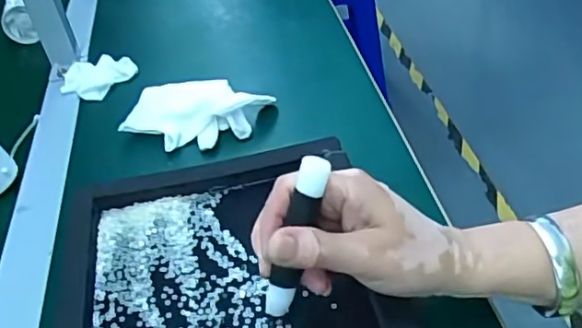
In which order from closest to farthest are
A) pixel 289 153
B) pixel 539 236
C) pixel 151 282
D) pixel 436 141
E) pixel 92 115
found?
pixel 539 236
pixel 151 282
pixel 289 153
pixel 92 115
pixel 436 141

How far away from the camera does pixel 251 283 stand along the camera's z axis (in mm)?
392

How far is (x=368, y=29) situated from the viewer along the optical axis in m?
1.769

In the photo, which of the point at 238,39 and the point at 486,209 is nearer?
the point at 238,39

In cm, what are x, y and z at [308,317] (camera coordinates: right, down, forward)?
(1.1, 9.7, 36.8)

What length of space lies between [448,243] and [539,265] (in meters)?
0.057

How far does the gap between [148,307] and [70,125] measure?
26.4cm

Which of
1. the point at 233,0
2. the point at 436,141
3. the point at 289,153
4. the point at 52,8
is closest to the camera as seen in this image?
the point at 289,153

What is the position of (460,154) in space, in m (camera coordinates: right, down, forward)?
(0.469, -0.027, 1.609)

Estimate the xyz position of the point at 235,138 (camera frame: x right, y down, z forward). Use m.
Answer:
(-0.051, -0.023, 0.535)

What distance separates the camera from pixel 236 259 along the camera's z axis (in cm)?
41.2

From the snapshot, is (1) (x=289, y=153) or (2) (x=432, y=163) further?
(2) (x=432, y=163)

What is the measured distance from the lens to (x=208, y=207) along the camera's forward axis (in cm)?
45.7

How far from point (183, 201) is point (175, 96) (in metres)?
0.133

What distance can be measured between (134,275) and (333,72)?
1.025 ft

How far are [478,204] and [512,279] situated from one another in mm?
1182

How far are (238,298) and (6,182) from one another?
0.858 ft

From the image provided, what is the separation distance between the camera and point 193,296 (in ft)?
1.283

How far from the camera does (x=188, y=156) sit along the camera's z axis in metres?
0.524

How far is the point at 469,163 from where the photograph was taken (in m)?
1.573

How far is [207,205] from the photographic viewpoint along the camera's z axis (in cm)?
45.8

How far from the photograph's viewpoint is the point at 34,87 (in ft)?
2.685
